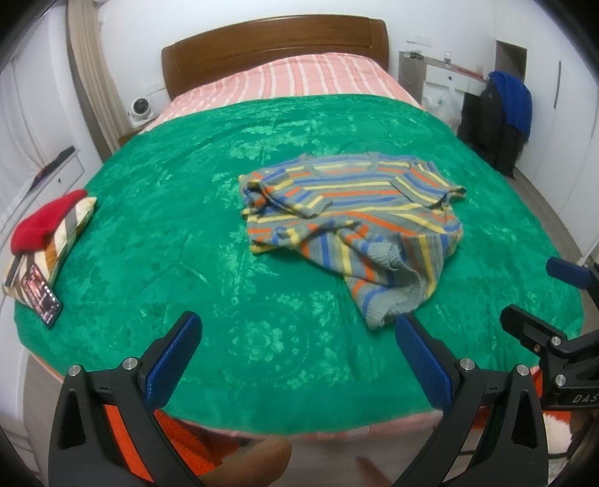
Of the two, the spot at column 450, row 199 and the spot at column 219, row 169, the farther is the spot at column 219, row 169.
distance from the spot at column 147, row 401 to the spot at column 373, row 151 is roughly 23.7 inches
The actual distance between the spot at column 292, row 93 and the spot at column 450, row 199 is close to 42.5 inches.
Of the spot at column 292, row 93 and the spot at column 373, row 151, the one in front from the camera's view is the spot at column 373, row 151.
